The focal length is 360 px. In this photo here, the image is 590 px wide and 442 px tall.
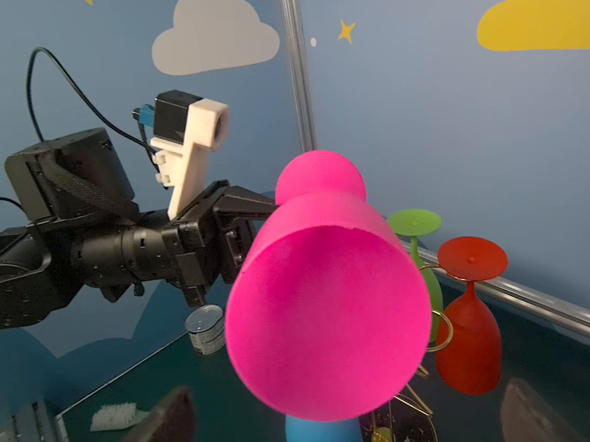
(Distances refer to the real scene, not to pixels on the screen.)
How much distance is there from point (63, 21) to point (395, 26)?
600 mm

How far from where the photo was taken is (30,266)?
0.33 metres

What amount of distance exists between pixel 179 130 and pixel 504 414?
255 millimetres

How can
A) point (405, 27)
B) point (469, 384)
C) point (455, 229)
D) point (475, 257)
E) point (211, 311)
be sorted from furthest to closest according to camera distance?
point (211, 311)
point (455, 229)
point (405, 27)
point (469, 384)
point (475, 257)

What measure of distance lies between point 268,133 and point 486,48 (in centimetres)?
55.6

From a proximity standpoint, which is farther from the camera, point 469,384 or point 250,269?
point 469,384

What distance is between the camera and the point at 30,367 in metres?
0.78

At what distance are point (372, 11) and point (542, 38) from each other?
34.0cm

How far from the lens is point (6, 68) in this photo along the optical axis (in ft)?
2.09

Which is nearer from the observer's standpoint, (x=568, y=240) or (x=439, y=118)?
(x=568, y=240)

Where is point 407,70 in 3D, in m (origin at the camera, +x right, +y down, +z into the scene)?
(0.231, -0.289, 0.702)

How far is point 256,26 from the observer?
863mm

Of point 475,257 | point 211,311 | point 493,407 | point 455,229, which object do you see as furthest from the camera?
point 211,311

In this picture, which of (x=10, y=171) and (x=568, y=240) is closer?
(x=10, y=171)

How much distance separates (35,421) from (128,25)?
0.71 metres

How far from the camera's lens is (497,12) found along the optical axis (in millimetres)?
533

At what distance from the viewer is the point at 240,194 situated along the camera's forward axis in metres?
0.32

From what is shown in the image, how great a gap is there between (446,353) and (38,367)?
769mm

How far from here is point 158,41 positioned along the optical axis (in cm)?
75.3

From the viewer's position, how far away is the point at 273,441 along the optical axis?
0.61 m

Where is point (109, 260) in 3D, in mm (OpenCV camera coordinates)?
(-150, 29, 324)

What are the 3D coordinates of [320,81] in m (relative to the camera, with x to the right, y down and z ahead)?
(0.071, -0.339, 0.911)

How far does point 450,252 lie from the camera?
41.4 centimetres
